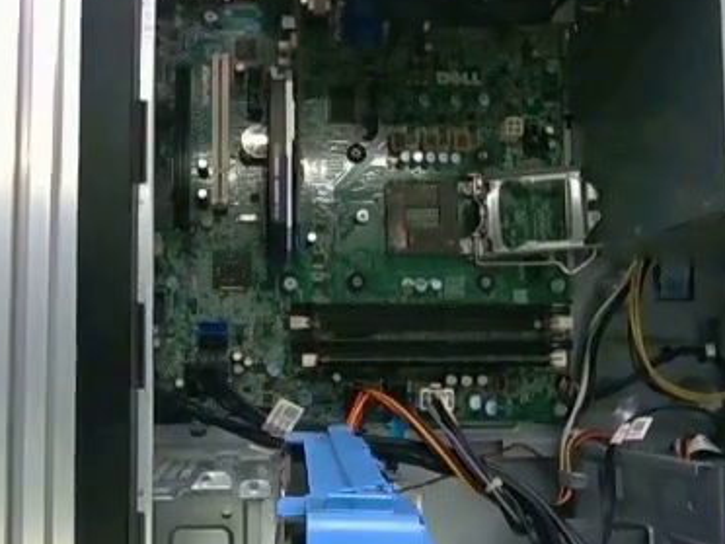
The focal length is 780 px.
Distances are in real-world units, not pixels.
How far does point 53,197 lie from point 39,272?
4.5 cm

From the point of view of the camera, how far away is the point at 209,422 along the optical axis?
372 millimetres

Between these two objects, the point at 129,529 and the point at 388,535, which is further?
the point at 129,529

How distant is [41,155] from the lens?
448 mm

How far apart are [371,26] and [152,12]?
0.186m

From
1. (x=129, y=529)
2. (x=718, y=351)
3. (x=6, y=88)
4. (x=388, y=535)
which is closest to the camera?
(x=388, y=535)

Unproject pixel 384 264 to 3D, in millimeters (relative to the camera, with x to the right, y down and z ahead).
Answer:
(12, -4, 451)

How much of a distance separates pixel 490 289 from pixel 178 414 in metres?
0.193

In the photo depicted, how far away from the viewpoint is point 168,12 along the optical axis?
1.484 feet

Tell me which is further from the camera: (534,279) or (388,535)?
(534,279)

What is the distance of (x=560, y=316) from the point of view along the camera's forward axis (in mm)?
446

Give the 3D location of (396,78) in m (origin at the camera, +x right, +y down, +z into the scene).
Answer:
(0.019, -0.112, 0.468)

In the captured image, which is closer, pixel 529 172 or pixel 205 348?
pixel 205 348

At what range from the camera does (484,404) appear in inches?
17.44

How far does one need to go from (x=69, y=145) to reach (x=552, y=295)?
11.66 inches

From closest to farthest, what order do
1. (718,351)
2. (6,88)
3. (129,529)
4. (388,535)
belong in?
(388,535), (129,529), (6,88), (718,351)

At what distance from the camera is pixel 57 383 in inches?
16.93

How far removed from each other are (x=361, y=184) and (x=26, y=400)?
23.0cm

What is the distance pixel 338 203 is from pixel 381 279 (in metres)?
0.050

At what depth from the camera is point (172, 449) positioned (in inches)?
16.18

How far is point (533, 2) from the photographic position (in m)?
0.412

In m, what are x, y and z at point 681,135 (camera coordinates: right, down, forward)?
(0.143, -0.061, 0.368)

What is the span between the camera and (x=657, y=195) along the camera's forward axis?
1.267ft
